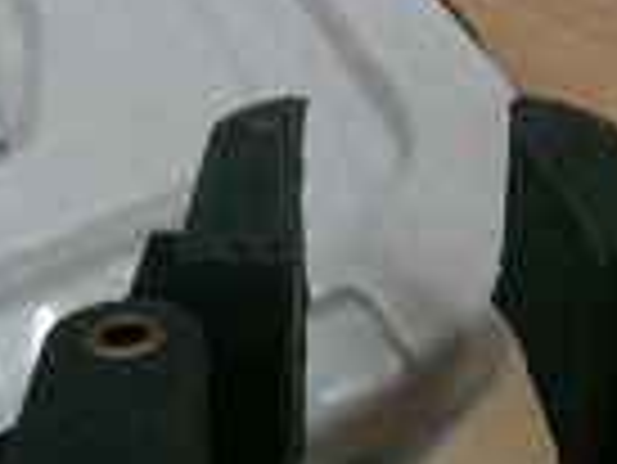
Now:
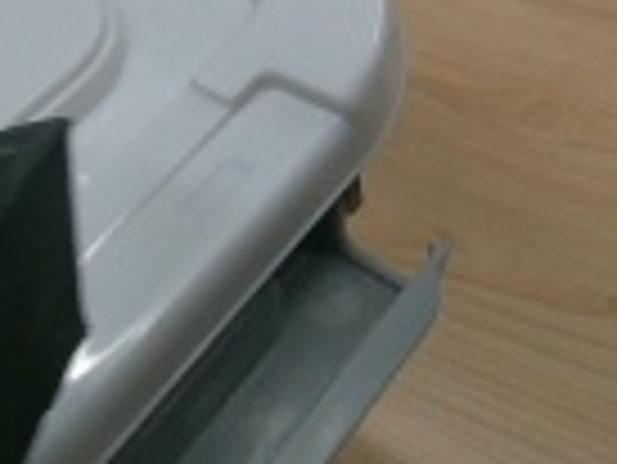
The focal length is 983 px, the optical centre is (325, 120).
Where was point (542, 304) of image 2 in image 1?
hidden
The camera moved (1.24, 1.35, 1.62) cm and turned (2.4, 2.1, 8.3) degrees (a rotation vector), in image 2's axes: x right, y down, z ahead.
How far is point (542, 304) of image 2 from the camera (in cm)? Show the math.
Match in image 1: hidden, so can't triangulate
Estimated depth: about 26.2 cm
